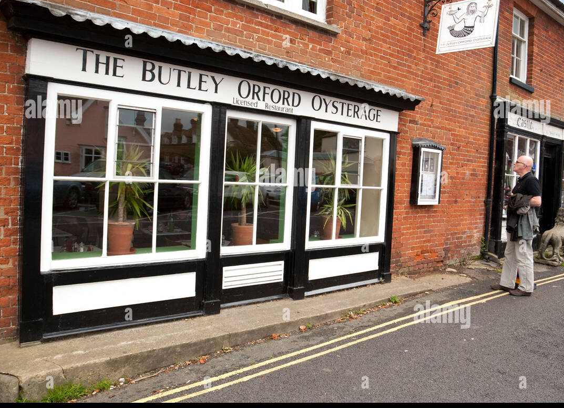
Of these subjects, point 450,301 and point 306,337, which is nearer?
point 306,337

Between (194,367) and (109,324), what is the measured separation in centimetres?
105

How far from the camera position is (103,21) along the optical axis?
422cm

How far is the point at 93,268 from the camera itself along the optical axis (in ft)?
15.0

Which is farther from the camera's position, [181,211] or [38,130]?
[181,211]

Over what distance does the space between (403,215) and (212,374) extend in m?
5.09

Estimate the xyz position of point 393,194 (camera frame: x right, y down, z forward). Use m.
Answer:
(1.96, -0.17, 7.79)

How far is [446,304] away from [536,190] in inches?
99.3

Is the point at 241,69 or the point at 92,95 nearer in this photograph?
the point at 92,95

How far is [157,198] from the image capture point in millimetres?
5149

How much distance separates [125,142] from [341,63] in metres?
3.68

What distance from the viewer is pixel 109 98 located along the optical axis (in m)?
4.64

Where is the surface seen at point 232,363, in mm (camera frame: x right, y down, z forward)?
(-495, 1587, 4433)

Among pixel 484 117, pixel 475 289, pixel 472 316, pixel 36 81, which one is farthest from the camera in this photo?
pixel 484 117

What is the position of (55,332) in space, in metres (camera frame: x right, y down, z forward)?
(-2.19, 1.24, 4.35)

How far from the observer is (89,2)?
454 centimetres

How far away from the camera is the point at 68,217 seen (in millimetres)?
4631

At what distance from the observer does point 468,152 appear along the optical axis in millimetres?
9647

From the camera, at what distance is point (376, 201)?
303 inches

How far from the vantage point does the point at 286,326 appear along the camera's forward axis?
17.5 ft

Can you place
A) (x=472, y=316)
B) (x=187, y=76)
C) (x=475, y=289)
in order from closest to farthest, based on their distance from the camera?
(x=187, y=76)
(x=472, y=316)
(x=475, y=289)

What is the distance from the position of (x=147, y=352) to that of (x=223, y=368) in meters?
0.72

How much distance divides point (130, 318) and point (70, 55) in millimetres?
2740
